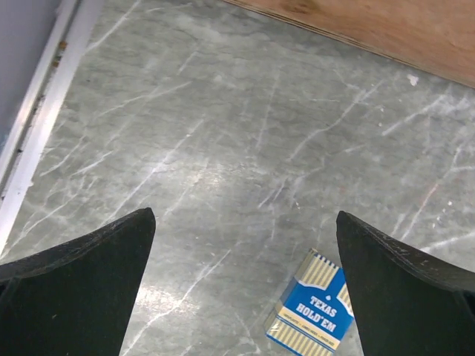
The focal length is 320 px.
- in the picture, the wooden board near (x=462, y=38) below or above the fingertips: Above.
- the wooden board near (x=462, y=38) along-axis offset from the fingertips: 25 centimetres.
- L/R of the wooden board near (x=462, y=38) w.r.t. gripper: Right.
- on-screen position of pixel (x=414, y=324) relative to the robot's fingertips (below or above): Below.
